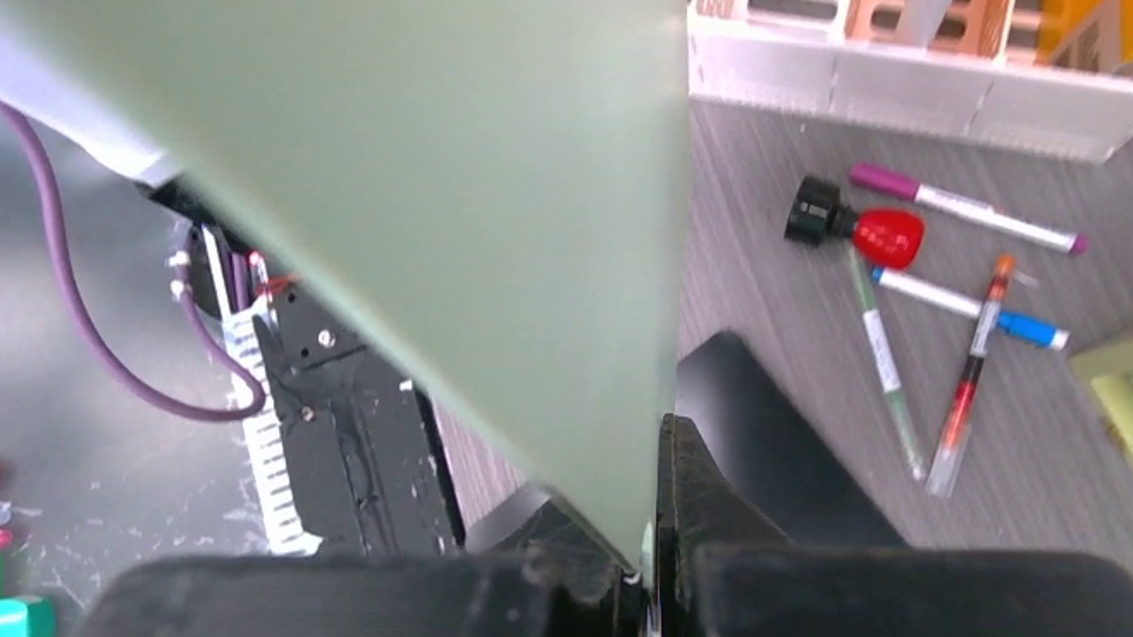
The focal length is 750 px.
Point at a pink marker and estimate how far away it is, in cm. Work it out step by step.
Location: (872, 176)
Opposite edges: (852, 170), (1085, 246)
Span in the image = √((1085 - 852)² + (246 - 170)²) = 245 px
Physical span ≈ 14.0 cm
Depth = focal length · physical span / span in the image = 750 · 14.0 / 245 = 42.9 cm
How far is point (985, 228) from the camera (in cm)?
44.7
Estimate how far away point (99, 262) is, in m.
0.548
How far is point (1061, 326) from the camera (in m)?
0.433
